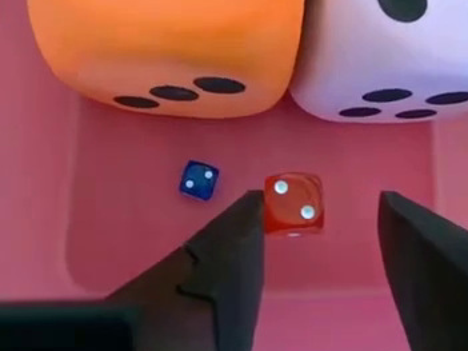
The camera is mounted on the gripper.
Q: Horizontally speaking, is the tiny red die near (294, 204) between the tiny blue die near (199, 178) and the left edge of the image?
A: no
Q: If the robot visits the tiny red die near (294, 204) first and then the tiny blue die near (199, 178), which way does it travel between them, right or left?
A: left
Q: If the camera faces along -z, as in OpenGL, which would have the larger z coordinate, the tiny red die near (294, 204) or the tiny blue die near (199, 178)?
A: the tiny red die
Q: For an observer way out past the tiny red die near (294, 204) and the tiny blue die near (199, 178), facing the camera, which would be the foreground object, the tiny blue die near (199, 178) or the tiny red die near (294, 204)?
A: the tiny blue die
